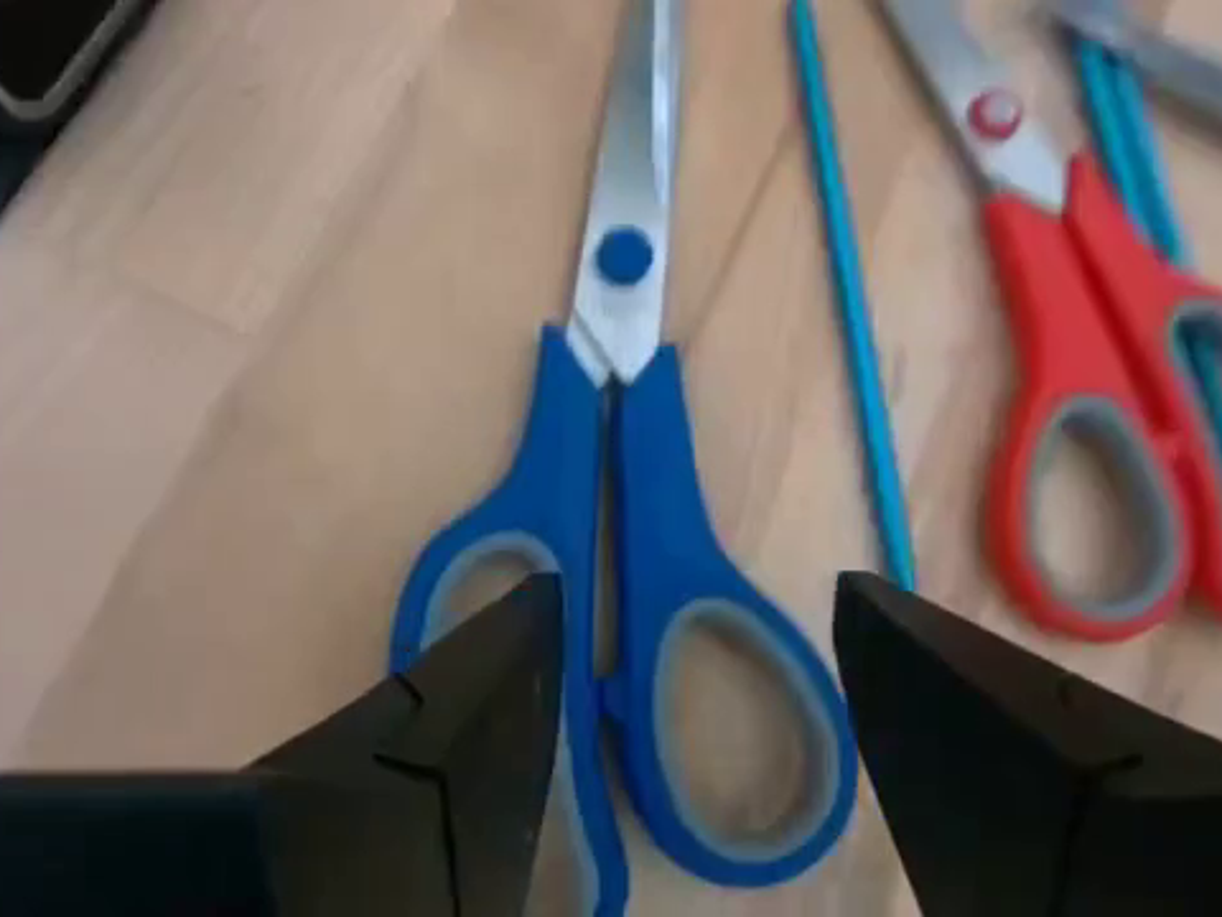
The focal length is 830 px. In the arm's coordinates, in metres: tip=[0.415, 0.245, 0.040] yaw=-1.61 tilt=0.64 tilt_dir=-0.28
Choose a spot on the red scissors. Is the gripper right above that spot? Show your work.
Red scissors: pixel (1129, 345)
Where the gripper would land: (658, 615)
Error right in the image ~ 0.095 m
Error up in the image ~ 0.054 m
Image right, in the arm's axes = (cos(yaw), sin(yaw)) = (cos(-1.61), sin(-1.61)) = (-0.039, -0.999)
Image up, in the arm's axes = (-sin(yaw), cos(yaw)) = (0.999, -0.039)
Move = error right * image right + error up * image up = 0.095 * (-0.039, -0.999) + 0.054 * (0.999, -0.039) = (0.050, -0.097) m
Target = tip + move = (0.415, 0.245) + (0.050, -0.097) = (0.465, 0.148) m
Distance to move = sqrt(0.050**2 + (-0.097)**2) = 0.109 m
Lined up (within 0.02 m)? 0.109 >= 0.02, so no
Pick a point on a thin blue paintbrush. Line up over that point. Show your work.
Thin blue paintbrush: pixel (849, 286)
Where the gripper would land: (658, 615)
Error right in the image ~ 0.039 m
Error up in the image ~ 0.064 m
Image right, in the arm's axes = (cos(yaw), sin(yaw)) = (cos(-1.61), sin(-1.61)) = (-0.039, -0.999)
Image up, in the arm's axes = (-sin(yaw), cos(yaw)) = (0.999, -0.039)
Move = error right * image right + error up * image up = 0.039 * (-0.039, -0.999) + 0.064 * (0.999, -0.039) = (0.062, -0.041) m
Target = tip + move = (0.415, 0.245) + (0.062, -0.041) = (0.477, 0.204) m
Distance to move = sqrt(0.062**2 + (-0.041)**2) = 0.074 m
Lined up already (within 0.02 m)? 0.074 >= 0.02, so no
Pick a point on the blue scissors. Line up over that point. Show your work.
Blue scissors: pixel (619, 599)
Where the gripper would land: (658, 615)
Error right in the image ~ -0.006 m
Error up in the image ~ 0.003 m
Image right, in the arm's axes = (cos(yaw), sin(yaw)) = (cos(-1.61), sin(-1.61)) = (-0.039, -0.999)
Image up, in the arm's axes = (-sin(yaw), cos(yaw)) = (0.999, -0.039)
Move = error right * image right + error up * image up = -0.006 * (-0.039, -0.999) + 0.003 * (0.999, -0.039) = (0.003, 0.006) m
Target = tip + move = (0.415, 0.245) + (0.003, 0.006) = (0.418, 0.251) m
Distance to move = sqrt(0.003**2 + 0.006**2) = 0.007 m
Lined up already (within 0.02 m)? 0.007 < 0.02, so yes
